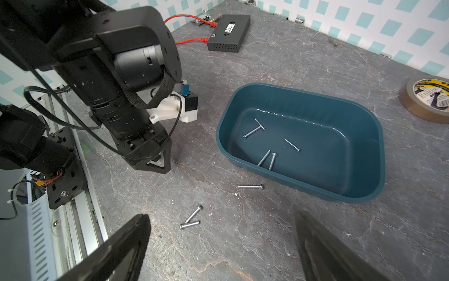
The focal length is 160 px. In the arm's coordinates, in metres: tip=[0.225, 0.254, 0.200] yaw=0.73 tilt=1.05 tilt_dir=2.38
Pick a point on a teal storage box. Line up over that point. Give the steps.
Teal storage box: pixel (335, 169)
Where the gripper would land: (236, 238)
Error right in the picture: about 0.184 m
Error up in the picture: about 0.101 m
Picture right, in the arm's axes = (cos(yaw), sin(yaw)) = (cos(0.73), sin(0.73)) = (0.745, 0.667)
Picture up, in the arm's axes = (-sin(yaw), cos(yaw)) = (-0.667, 0.745)
Move = error right * picture right + error up * picture up = 0.184 * (0.745, 0.667) + 0.101 * (-0.667, 0.745) = (0.070, 0.198) m
New position = tip + move = (0.225, 0.254) + (0.070, 0.198) = (0.295, 0.452) m
Distance to move = sqrt(0.070^2 + 0.198^2) = 0.210 m
Already lined up (within 0.02 m)? 0.210 >= 0.02, so no
